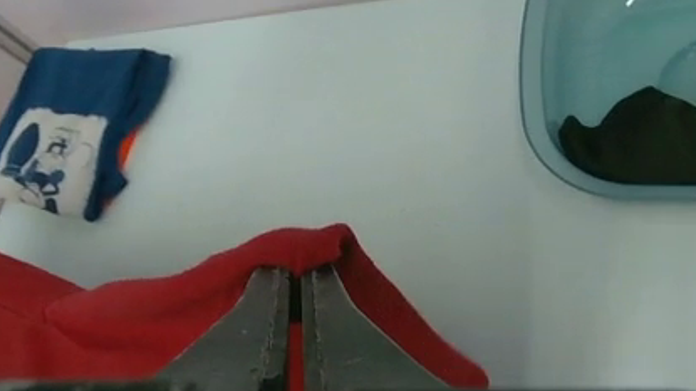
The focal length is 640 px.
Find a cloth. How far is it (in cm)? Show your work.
Position in the image: (83, 141)
Opposite edges: (40, 206), (103, 53)
Span in the image = √((103 − 40)² + (206 − 53)²) = 165 px
Actual span ≈ 21.5 cm
Distance = focal length × actual span ÷ span in the image = 640 × 21.5 ÷ 165 = 83.4 cm
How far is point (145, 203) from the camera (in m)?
0.792
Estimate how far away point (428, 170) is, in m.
0.631
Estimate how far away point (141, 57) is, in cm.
78.1
